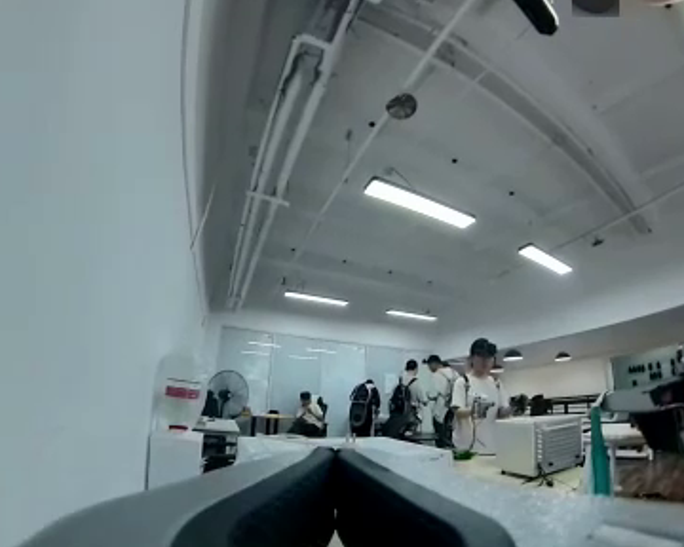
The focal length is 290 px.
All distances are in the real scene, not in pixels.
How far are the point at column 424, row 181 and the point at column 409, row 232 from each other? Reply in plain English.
roughly 1.18 m
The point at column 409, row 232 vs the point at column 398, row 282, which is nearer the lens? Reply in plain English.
That would be the point at column 409, row 232.
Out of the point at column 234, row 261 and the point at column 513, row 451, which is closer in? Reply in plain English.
Closer: the point at column 513, row 451
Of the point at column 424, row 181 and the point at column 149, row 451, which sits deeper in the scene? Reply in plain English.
The point at column 424, row 181 is deeper.
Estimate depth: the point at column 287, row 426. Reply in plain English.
It's 4.74 m away.
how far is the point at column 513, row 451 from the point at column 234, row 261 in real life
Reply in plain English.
It's about 3.46 m.
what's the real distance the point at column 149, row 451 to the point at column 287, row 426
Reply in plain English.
Roughly 4.01 m in a straight line.
